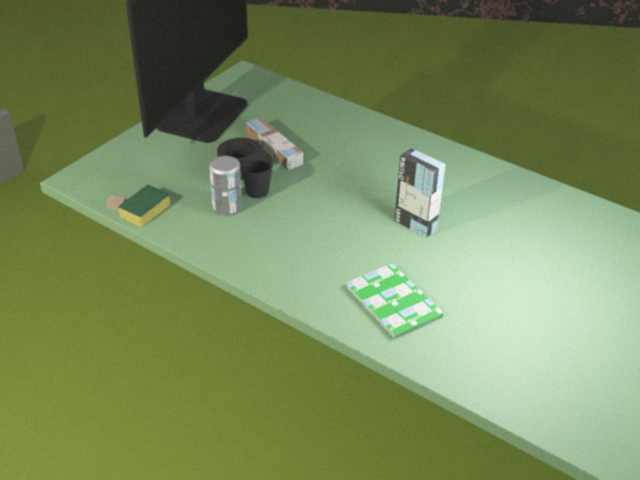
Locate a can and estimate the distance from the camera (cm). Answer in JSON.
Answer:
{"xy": [225, 185], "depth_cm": 192.6}

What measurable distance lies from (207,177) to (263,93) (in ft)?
1.322

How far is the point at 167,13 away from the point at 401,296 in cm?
82.7

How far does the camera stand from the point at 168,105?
2.104 meters

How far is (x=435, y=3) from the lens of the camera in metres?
4.298

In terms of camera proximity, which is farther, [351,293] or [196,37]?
[196,37]

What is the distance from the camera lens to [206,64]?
223.5 cm

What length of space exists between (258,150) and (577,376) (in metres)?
0.902

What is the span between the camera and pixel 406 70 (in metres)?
3.921

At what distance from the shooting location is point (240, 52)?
4023 mm

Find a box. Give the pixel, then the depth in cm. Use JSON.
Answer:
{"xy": [418, 192], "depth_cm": 188.3}

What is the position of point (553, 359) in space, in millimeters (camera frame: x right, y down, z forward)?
(439, 225, 1670)

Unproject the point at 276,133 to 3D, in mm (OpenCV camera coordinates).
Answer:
(-107, -261, 2178)

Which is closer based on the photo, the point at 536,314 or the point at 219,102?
the point at 536,314

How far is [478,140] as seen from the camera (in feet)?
11.492

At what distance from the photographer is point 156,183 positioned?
6.808 ft

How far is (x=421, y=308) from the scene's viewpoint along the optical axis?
68.95 inches

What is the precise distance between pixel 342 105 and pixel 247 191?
0.462 metres
